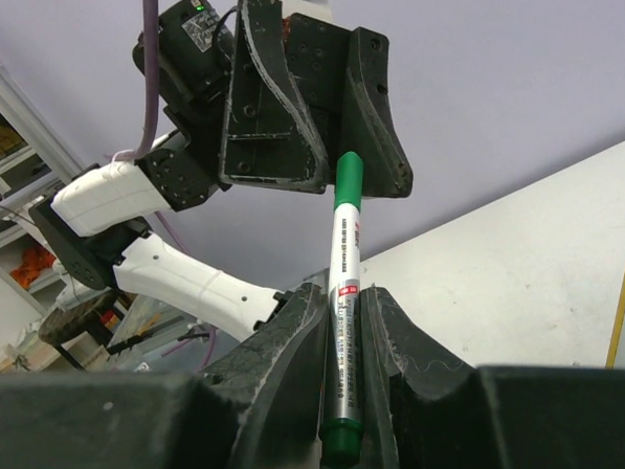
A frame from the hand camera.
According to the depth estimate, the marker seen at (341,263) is 150 millimetres from the camera.
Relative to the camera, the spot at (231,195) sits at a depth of 781 millimetres.
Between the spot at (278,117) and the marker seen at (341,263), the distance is 109 millimetres.
